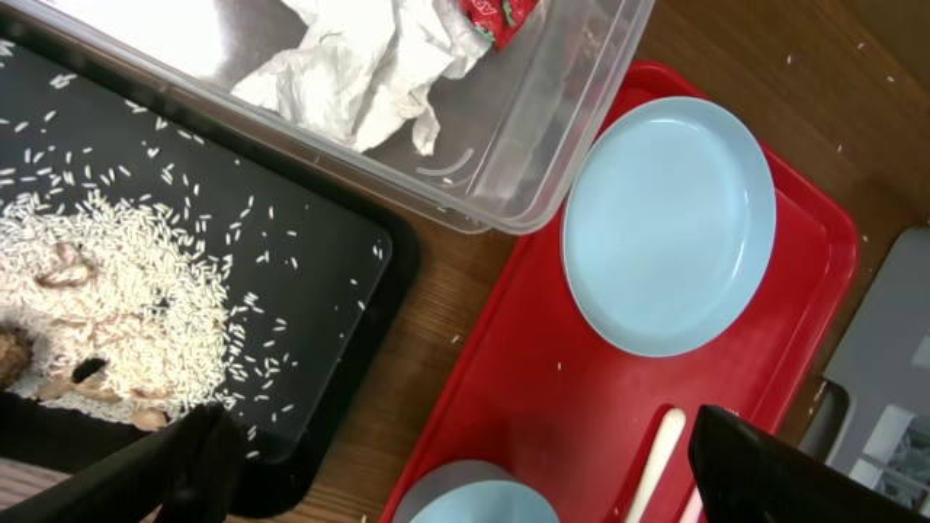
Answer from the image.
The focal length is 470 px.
Side of the black tray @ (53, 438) with respect to the end effector: left or right?
left
Moving forward 200 millimetres along where it's aimed, does the hand stay short of the black tray? Yes or no?
No
